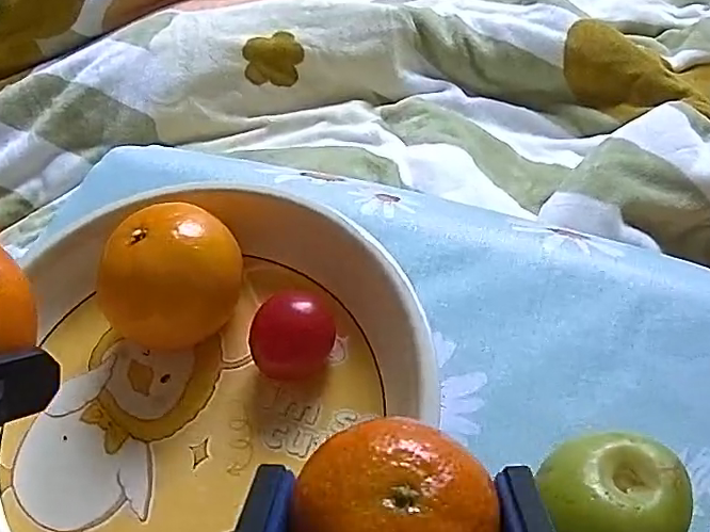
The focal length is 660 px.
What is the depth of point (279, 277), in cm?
27.2
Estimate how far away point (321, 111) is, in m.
0.621
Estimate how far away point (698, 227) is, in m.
0.448
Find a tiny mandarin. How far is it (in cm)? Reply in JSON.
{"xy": [396, 510], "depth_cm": 9.7}
